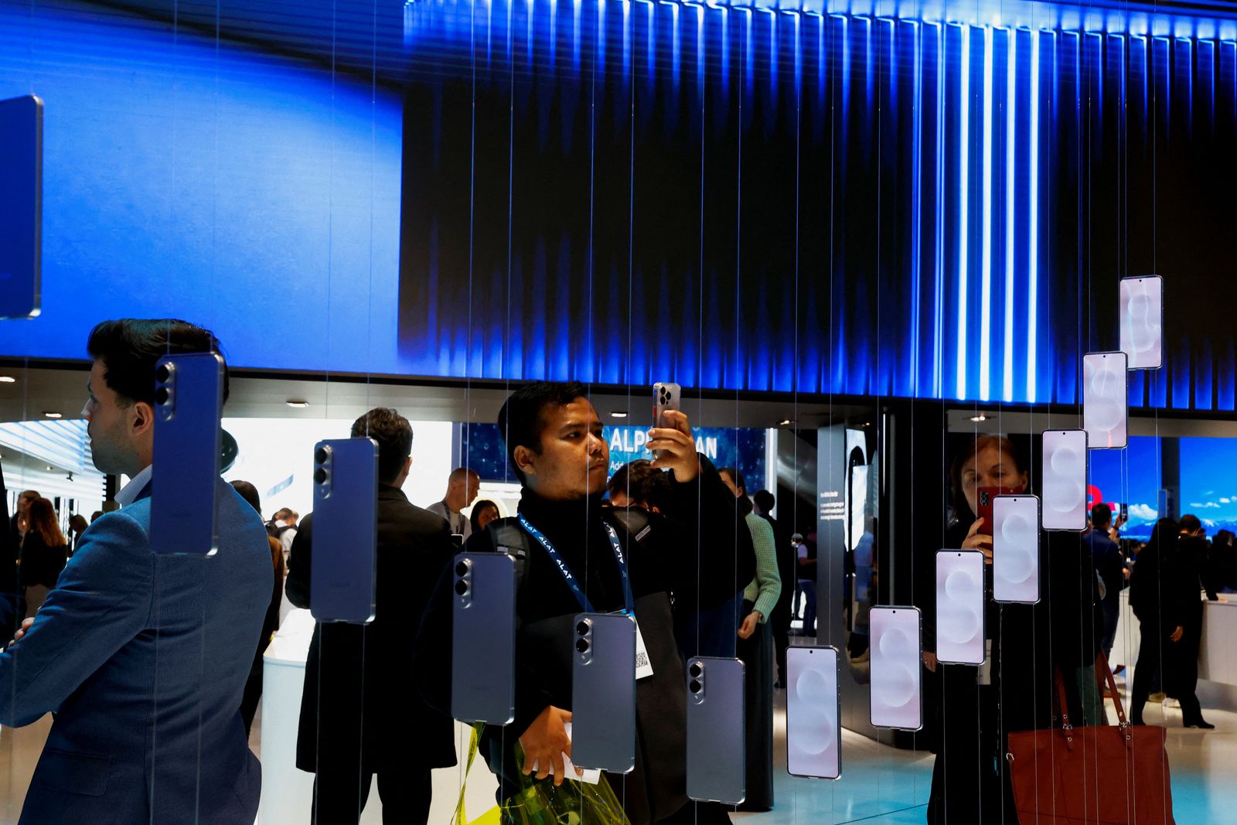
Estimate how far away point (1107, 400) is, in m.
3.623
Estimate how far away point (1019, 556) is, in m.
3.369
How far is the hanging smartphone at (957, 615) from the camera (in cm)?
331.4
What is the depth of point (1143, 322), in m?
3.625
